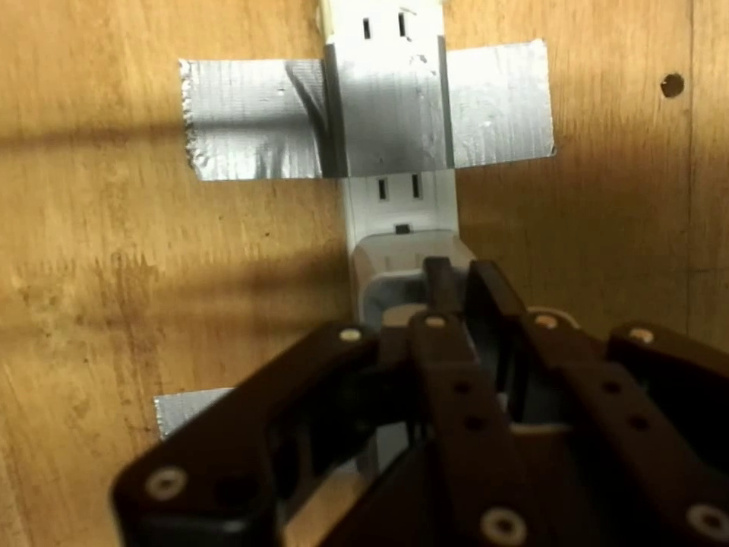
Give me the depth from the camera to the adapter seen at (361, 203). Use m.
0.217 m.
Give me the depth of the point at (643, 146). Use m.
0.245 m.
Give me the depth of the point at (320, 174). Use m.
0.242 m.
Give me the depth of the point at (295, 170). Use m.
0.241 m.
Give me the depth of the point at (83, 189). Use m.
0.239 m.
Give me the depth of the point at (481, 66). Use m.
0.238 m.
